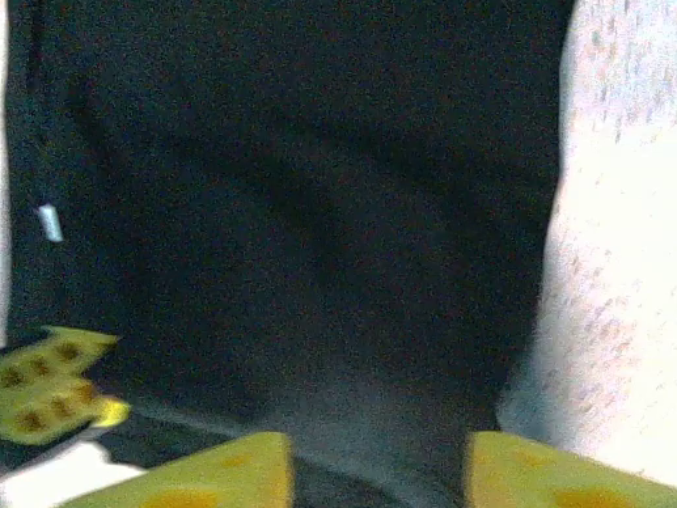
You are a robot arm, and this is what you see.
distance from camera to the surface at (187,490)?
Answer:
~72 millimeters
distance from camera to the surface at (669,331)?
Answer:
~180 millimeters
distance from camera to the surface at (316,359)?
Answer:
~227 millimeters
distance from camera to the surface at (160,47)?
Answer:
~336 millimeters
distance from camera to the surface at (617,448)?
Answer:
~189 millimeters
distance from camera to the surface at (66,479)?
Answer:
~410 millimeters
